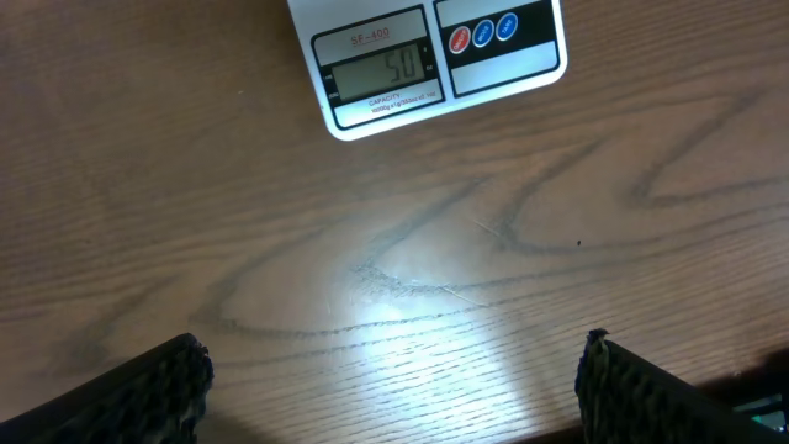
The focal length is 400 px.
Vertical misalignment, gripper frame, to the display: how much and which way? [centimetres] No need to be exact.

Viewed through the wrist-mounted camera, the display is displaced vertically from the gripper's boresight by 5 cm up.

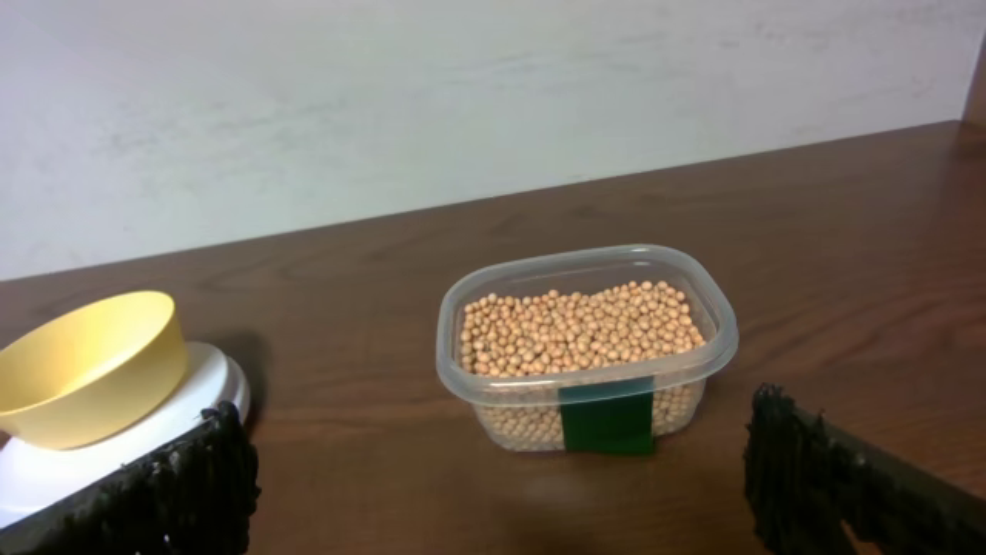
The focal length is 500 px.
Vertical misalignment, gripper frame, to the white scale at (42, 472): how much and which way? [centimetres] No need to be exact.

Viewed through the wrist-mounted camera, the white scale is displaced vertically from the gripper's boresight by 16 cm down.

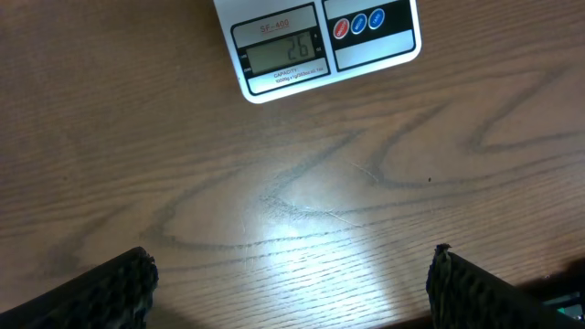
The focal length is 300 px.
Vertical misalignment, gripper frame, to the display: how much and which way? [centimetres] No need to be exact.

Viewed through the wrist-mounted camera, the display is displaced vertically from the gripper's boresight by 5 cm up.

